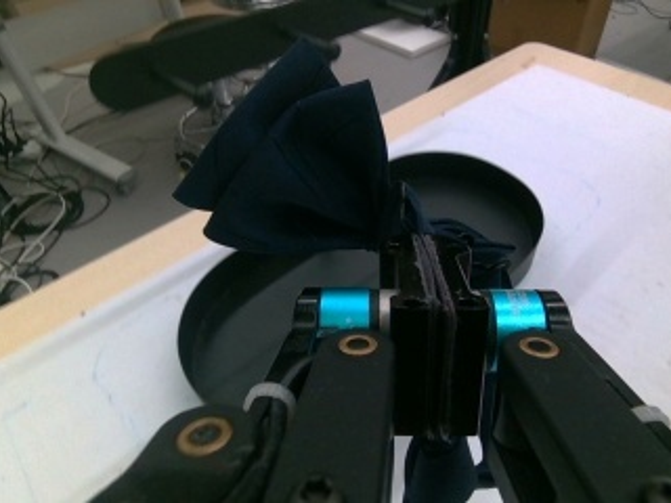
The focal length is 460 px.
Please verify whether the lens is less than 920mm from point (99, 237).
no
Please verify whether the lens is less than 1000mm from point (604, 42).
no
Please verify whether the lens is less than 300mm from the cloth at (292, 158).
yes
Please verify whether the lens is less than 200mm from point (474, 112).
no
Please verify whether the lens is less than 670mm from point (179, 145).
no
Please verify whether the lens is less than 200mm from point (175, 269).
no
